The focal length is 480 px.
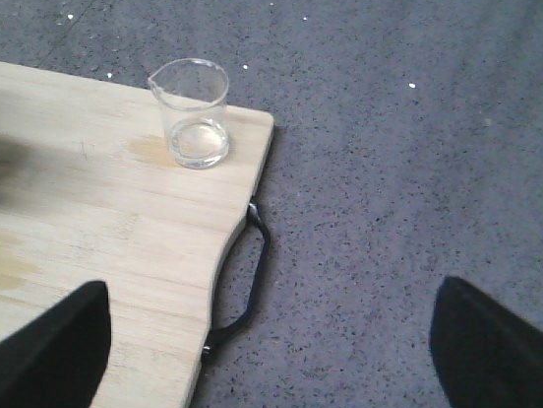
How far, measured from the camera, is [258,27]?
18.67 inches

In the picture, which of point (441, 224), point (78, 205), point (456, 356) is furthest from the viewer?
point (441, 224)

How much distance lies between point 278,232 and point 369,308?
78 millimetres

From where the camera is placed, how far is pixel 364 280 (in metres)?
0.311

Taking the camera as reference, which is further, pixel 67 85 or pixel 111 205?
pixel 67 85

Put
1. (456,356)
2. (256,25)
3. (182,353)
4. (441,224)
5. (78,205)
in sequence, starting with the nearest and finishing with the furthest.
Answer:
1. (456,356)
2. (182,353)
3. (78,205)
4. (441,224)
5. (256,25)

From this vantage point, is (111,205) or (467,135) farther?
(467,135)

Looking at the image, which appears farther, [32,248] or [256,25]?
[256,25]

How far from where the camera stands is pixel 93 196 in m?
0.319

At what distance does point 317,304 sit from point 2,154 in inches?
9.31

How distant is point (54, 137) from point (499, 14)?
460 mm

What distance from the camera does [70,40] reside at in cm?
44.4

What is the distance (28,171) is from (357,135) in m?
0.244

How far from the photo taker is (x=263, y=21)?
1.576 ft

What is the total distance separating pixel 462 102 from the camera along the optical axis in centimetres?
42.1

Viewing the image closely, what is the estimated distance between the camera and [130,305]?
0.275 metres

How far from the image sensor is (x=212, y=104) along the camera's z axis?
0.296m

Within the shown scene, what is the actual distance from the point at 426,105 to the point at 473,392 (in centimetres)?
35.3

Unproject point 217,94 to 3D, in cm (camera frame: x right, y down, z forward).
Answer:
(-3.5, -7.1, 31.0)

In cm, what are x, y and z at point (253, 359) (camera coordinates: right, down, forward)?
(-1.0, 8.7, 27.8)

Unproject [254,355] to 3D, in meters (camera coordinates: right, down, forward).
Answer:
(-0.010, 0.086, 0.279)

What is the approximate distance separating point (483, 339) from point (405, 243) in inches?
9.44

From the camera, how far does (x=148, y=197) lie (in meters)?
0.321
